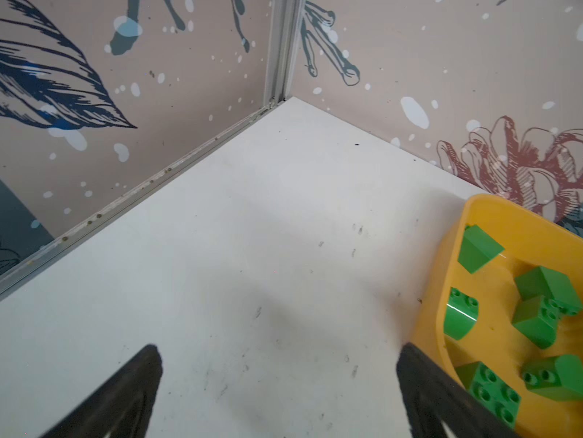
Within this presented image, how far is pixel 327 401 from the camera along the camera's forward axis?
0.208 metres

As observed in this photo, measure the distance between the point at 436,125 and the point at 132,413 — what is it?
1.706ft

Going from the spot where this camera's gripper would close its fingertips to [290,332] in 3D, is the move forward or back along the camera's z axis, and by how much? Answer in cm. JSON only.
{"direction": "forward", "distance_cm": 13.9}

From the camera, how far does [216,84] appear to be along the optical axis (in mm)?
395

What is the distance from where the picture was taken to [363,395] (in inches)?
8.49

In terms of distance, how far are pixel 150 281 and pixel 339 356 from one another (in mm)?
192

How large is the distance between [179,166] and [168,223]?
15.2 centimetres

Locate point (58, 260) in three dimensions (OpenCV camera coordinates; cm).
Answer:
(-22.9, 3.8, 22.8)

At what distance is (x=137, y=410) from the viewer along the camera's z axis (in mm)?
79

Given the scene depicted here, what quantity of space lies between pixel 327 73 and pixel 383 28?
11.4 centimetres

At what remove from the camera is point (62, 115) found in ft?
0.768

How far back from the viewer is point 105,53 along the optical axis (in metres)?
0.242

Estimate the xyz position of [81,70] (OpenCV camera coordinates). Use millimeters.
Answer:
(-211, -139, 230)

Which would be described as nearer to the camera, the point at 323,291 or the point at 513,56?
the point at 323,291

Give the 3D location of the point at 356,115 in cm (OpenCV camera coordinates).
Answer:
(12.9, -19.4, 49.8)

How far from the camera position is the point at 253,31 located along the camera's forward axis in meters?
0.411

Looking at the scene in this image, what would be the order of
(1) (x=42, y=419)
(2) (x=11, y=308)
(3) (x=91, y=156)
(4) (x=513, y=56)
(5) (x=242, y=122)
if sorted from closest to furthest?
(1) (x=42, y=419)
(2) (x=11, y=308)
(3) (x=91, y=156)
(4) (x=513, y=56)
(5) (x=242, y=122)

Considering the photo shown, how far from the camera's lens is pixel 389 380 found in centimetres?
22.7

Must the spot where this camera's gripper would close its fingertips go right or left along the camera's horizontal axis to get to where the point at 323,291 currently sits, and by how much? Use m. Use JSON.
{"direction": "right", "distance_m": 0.039}

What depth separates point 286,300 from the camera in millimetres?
250

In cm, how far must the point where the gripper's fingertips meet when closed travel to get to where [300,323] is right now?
15.3

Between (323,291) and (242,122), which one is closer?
(323,291)

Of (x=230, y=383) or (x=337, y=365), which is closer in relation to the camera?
(x=230, y=383)

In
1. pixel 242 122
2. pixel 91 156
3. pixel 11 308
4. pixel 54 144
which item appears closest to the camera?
pixel 11 308

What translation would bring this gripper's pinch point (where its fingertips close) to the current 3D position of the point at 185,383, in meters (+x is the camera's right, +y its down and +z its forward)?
(-0.079, 0.074, 0.100)

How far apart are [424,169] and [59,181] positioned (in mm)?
518

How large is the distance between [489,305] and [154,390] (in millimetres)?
339
